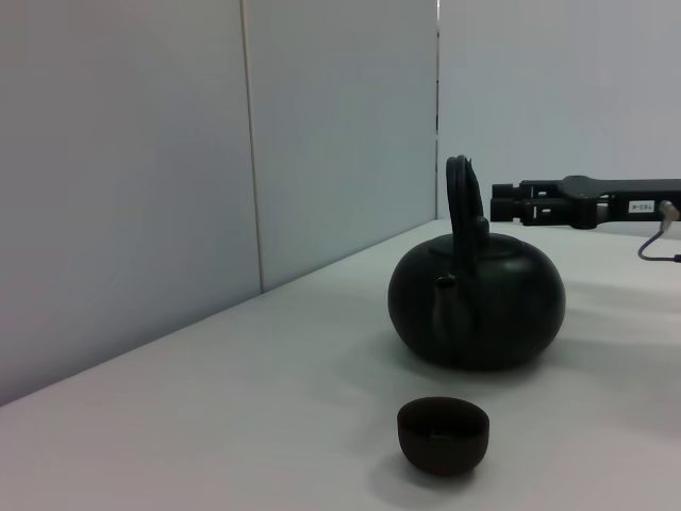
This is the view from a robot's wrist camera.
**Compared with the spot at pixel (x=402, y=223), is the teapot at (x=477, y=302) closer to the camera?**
yes

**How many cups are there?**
There is one cup.

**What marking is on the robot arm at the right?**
It has a small white label with dark characters on it.

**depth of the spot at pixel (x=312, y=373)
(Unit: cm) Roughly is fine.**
50 cm

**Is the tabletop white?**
Yes, the tabletop is white.

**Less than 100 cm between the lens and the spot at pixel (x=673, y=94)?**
yes

